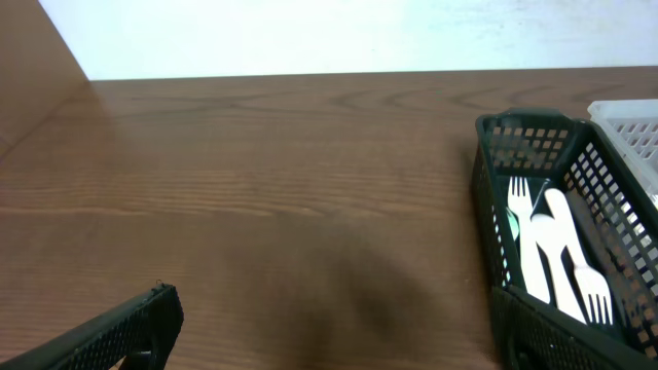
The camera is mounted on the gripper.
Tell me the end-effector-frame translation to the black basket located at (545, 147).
Right: 25.1 centimetres; down: 5.9 centimetres; forward: 29.9 centimetres.
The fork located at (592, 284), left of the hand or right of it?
Right.
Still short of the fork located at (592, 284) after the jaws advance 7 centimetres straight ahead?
Yep.
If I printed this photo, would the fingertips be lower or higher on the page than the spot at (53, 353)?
Higher.
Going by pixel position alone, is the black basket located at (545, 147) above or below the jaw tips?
Above.
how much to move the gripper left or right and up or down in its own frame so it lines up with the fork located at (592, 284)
Right: 24.9 centimetres; down: 15.0 centimetres.
